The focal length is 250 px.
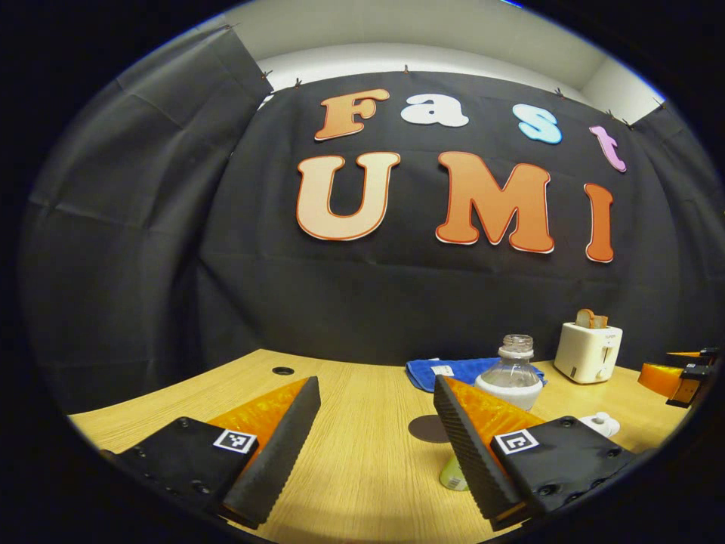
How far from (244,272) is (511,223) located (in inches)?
31.44

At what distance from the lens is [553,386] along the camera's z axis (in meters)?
0.37

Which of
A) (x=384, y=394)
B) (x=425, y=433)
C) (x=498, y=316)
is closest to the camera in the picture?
(x=425, y=433)

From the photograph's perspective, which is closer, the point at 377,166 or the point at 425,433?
the point at 425,433

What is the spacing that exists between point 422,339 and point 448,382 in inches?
20.33

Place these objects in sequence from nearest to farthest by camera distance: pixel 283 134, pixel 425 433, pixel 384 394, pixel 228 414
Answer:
1. pixel 228 414
2. pixel 425 433
3. pixel 384 394
4. pixel 283 134

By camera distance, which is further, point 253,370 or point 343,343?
point 343,343

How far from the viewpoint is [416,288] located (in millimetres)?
619

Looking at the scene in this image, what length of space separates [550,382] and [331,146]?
1.03 metres

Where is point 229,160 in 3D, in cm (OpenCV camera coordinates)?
(-49.6, -46.8, 70.9)

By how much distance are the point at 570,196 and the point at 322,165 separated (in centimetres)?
80.5

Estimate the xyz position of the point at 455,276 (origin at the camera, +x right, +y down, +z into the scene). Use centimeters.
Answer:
(24.7, 1.2, 60.6)

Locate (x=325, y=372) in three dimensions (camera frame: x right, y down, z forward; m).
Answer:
(-0.095, 0.285, 0.552)

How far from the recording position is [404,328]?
62.2 cm

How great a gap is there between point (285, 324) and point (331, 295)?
17.2 cm

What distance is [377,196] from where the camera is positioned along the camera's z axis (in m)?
0.65

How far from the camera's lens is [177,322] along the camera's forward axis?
21.76 inches

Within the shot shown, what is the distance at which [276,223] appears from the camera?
2.245ft

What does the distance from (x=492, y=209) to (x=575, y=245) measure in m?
0.31

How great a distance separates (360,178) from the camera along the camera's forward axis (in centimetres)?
67.3

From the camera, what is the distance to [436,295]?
612 mm

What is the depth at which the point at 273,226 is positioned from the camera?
683 mm

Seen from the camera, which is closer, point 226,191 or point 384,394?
point 384,394
